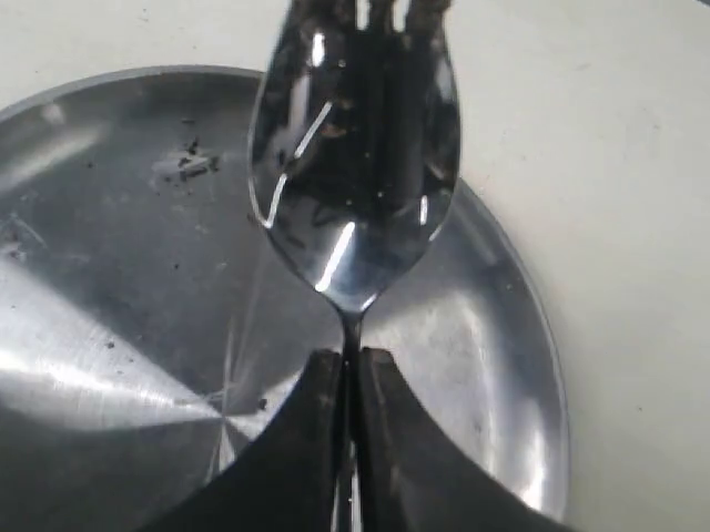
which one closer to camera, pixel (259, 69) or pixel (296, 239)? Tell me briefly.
In the comparison between pixel (259, 69) and pixel (296, 239), the closer to the camera is pixel (296, 239).
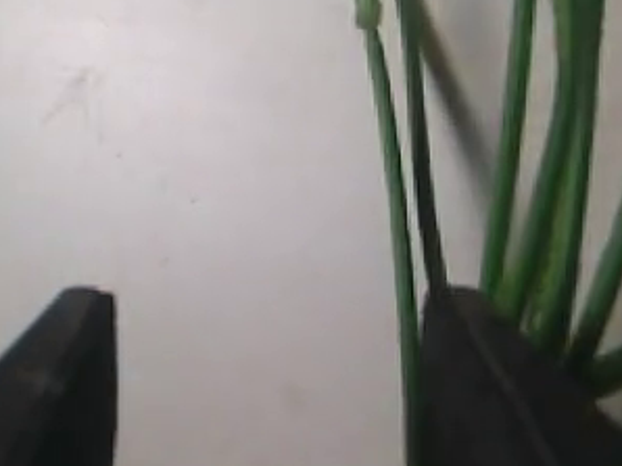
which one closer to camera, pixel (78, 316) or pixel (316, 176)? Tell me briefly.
In the comparison between pixel (78, 316) and pixel (316, 176), the closer to the camera is pixel (78, 316).
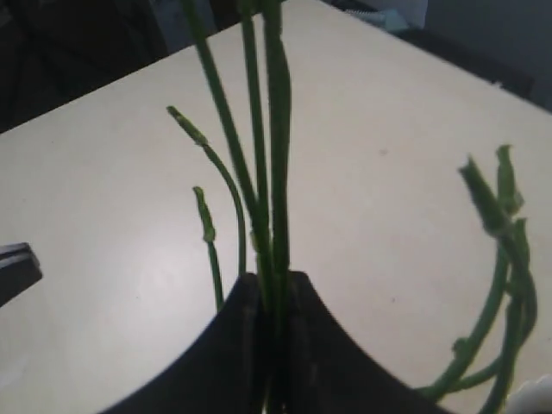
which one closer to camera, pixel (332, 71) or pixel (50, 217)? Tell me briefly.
In the comparison between pixel (332, 71) and pixel (50, 217), the closer to the camera is pixel (50, 217).
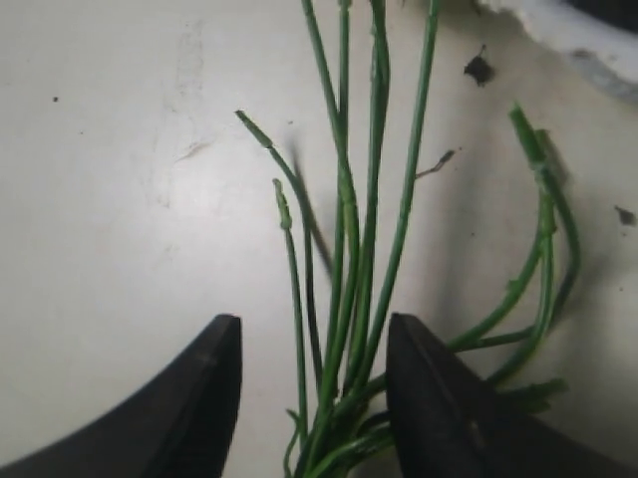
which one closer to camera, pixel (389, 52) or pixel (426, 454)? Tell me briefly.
In the comparison between pixel (389, 52) and pixel (426, 454), the closer to the camera is pixel (426, 454).
